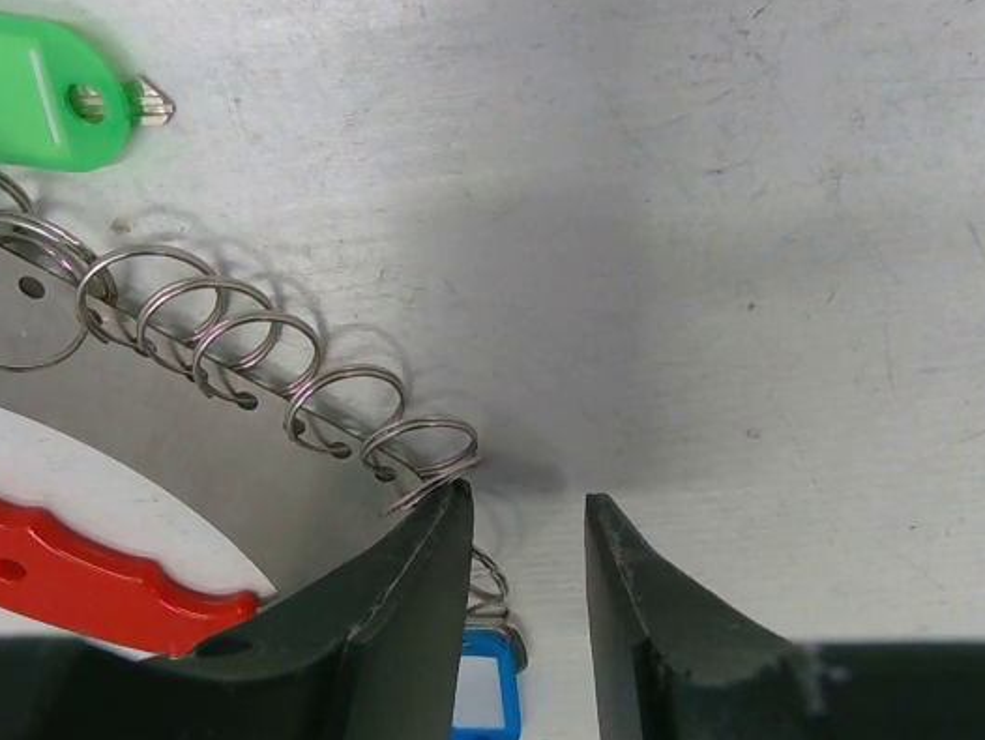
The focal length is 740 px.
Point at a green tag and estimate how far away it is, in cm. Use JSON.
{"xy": [29, 90], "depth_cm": 11.0}
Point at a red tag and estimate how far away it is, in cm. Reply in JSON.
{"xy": [83, 572], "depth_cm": 16.3}
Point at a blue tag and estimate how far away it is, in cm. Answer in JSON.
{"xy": [484, 694], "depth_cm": 18.9}
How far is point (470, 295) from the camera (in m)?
0.135
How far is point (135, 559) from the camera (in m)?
0.167
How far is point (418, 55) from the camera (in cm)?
11.4
